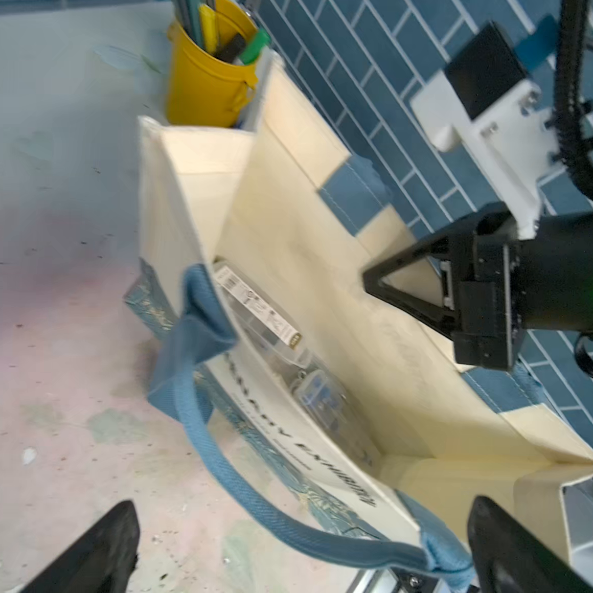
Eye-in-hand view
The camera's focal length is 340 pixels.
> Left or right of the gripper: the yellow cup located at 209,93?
left
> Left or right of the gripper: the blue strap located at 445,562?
right
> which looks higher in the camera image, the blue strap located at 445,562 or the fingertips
the fingertips
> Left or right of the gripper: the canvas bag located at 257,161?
left
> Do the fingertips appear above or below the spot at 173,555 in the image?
above
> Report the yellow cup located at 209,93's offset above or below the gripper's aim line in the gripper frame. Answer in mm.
112 up
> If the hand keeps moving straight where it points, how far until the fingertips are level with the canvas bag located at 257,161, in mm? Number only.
199
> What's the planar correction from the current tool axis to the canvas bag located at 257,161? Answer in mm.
33 left, 63 up
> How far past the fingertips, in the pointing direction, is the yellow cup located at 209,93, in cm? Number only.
36.6
